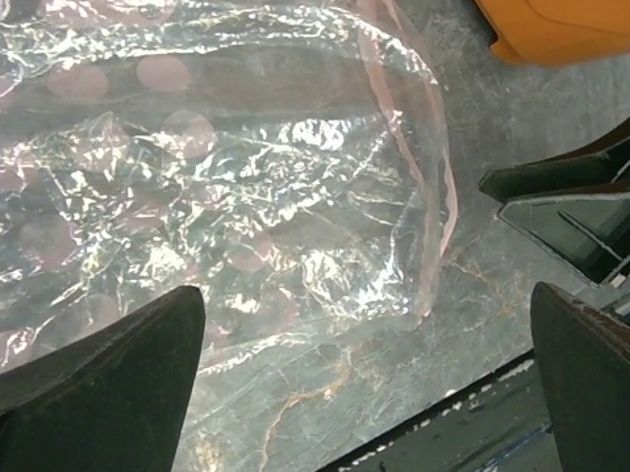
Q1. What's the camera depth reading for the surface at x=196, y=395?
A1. 12.3 inches

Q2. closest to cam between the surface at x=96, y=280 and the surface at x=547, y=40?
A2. the surface at x=96, y=280

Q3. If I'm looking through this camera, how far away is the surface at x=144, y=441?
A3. 4.5 inches

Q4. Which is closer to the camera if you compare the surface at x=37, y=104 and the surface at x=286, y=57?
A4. the surface at x=37, y=104

